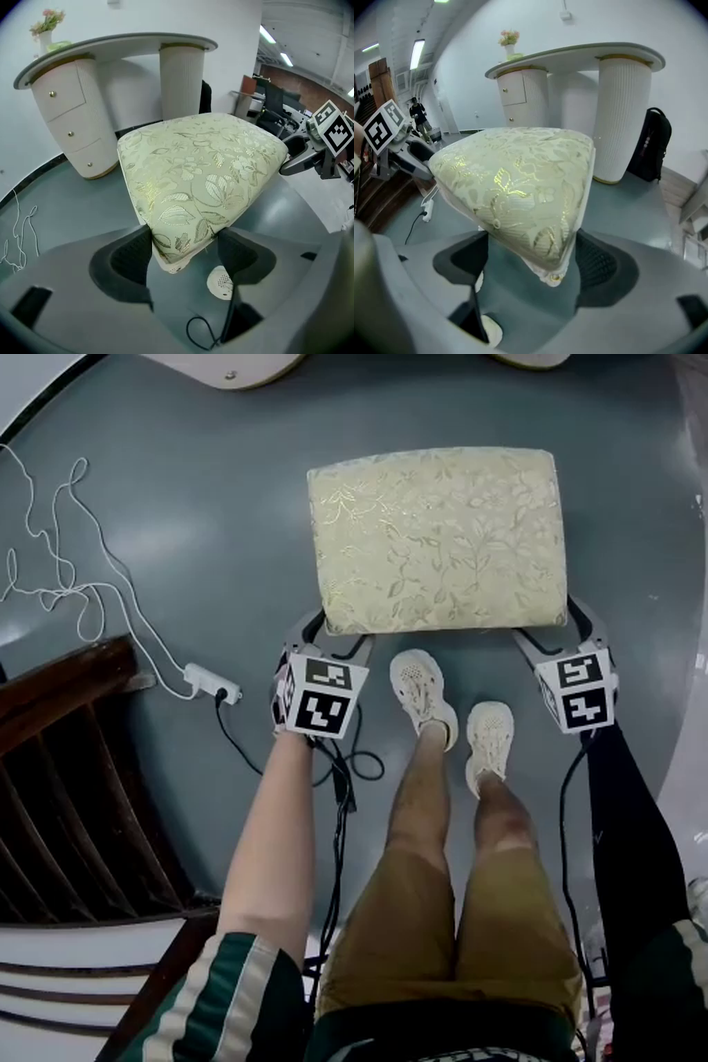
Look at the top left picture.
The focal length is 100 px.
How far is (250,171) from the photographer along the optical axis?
0.098 metres

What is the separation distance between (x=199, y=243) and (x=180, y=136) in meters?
0.120

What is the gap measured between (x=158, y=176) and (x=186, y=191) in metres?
0.032

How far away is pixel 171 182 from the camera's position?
0.314 feet

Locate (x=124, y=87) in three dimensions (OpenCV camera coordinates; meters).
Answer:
(-0.348, -0.571, 0.509)

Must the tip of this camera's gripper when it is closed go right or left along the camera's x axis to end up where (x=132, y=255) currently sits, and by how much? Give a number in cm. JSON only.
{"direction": "left", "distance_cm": 4.5}

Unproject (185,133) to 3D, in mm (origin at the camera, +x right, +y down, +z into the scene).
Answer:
(11, -60, 135)

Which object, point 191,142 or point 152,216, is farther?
point 191,142

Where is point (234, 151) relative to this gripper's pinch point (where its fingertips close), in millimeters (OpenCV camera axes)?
(53, -83, 2)

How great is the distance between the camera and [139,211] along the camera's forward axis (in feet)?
0.275

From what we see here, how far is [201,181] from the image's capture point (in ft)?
0.308

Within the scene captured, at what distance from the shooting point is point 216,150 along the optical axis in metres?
0.114

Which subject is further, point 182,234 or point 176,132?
point 176,132

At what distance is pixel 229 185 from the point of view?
0.091 m

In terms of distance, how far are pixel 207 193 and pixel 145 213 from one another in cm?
5.4

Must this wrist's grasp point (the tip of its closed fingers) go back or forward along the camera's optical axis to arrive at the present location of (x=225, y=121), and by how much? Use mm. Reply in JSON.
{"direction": "forward", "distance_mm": 41}

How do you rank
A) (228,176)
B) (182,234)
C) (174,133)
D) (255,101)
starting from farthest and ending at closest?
(255,101) > (174,133) > (228,176) > (182,234)

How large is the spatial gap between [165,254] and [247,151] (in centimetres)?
13.9

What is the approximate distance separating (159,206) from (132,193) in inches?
1.28

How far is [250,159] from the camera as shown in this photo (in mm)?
105

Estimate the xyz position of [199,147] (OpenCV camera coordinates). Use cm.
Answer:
(2.6, -3.5, 11.8)

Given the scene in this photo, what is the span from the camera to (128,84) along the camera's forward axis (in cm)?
50.3

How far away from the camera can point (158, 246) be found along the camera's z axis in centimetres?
6.9

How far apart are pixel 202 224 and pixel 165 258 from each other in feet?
0.121

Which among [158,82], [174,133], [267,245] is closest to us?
[267,245]

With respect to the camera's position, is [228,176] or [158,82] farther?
[158,82]

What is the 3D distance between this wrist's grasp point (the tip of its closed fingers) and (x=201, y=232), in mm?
42
